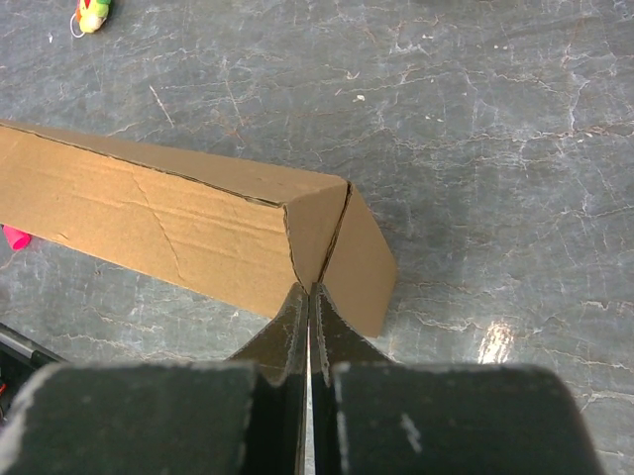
Query: Robot, how far forward along the tool axis is the cardboard seen at (232, 230) from your fingertips?
Options: 4.8 centimetres | 12.0 centimetres | 3.1 centimetres | 7.6 centimetres
Result: 3.1 centimetres
Query: Side of the cardboard seen at (232, 230) with respect to the end effector: left or right?
Options: right | left
Result: left
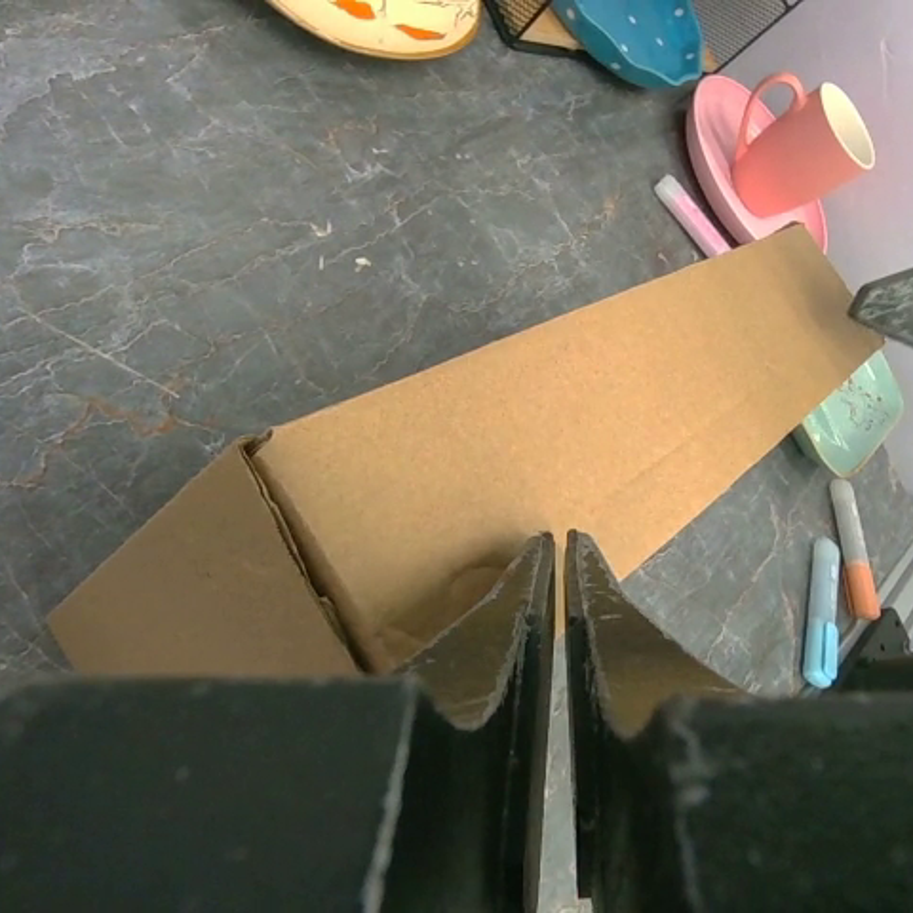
Query: Side of the box seen at (345, 533) with respect to the end effector: left or right?
Options: left | right
Result: left
